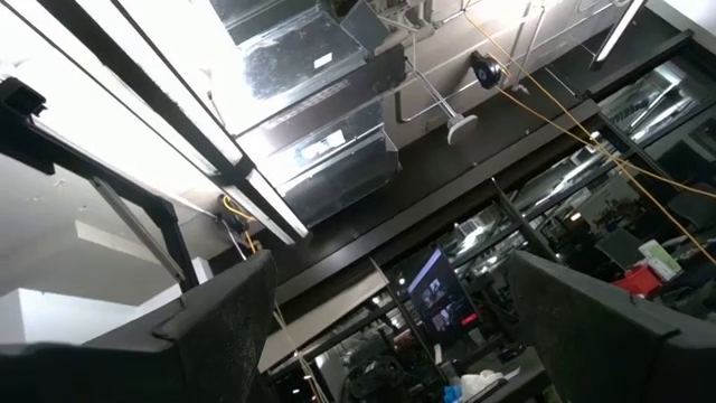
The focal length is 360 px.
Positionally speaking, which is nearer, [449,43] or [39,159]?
[39,159]

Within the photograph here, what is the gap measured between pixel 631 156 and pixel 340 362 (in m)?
3.591

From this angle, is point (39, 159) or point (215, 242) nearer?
point (39, 159)

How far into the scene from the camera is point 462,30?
2.955 meters

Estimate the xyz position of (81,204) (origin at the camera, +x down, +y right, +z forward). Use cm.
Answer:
(1.7, -197.5, 249.1)

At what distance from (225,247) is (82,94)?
7.572ft

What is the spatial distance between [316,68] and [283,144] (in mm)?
663

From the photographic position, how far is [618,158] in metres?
3.635

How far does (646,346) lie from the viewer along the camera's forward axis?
6.1cm

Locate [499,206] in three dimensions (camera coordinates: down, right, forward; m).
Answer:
(0.047, 1.357, 3.637)

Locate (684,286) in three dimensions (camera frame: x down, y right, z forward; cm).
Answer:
(49.6, 188.4, 211.1)

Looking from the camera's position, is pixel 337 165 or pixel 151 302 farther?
pixel 151 302

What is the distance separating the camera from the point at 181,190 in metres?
3.044

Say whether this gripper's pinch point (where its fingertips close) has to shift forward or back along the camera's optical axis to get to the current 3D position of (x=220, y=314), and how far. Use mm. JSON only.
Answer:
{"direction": "back", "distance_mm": 38}

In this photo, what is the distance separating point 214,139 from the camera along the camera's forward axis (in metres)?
1.499

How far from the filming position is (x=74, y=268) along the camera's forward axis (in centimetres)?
284.3

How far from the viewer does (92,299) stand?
3230 millimetres

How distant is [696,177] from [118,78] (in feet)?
16.019

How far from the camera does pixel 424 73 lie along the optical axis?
319.1 centimetres

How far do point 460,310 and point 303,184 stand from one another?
2.098 metres

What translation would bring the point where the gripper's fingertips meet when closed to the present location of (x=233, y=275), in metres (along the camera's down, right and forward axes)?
(-0.001, -0.042, -0.023)

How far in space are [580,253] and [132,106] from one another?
3825 millimetres

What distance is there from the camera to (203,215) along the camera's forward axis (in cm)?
347.5

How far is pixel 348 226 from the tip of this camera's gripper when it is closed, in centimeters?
353.2

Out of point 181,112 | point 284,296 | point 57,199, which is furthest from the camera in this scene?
point 284,296

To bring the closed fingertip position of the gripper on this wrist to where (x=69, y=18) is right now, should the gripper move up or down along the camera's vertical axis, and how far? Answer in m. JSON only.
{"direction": "up", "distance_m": 0.456}

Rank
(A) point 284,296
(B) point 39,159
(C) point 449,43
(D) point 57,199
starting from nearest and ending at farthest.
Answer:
(B) point 39,159, (D) point 57,199, (C) point 449,43, (A) point 284,296
